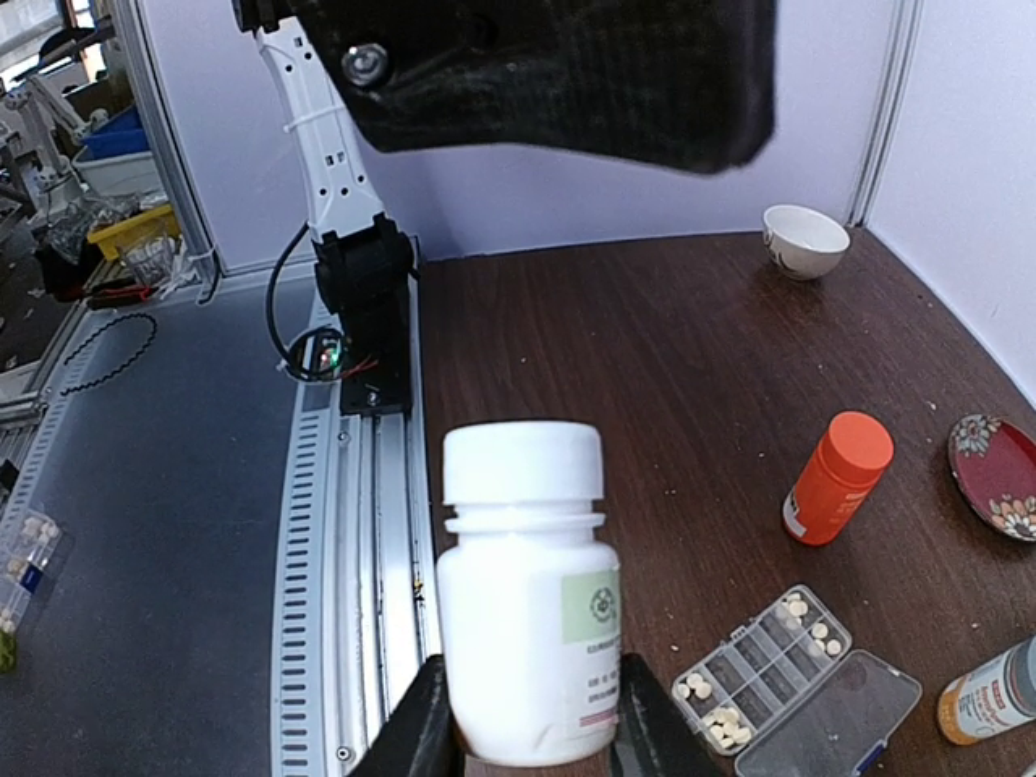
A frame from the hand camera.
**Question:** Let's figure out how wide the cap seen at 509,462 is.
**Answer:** 11 millimetres

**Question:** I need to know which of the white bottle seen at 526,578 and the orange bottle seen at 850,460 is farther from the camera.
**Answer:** The orange bottle

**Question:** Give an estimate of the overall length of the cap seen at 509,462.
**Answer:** 24 millimetres

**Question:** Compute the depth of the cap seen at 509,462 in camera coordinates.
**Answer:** 77 millimetres

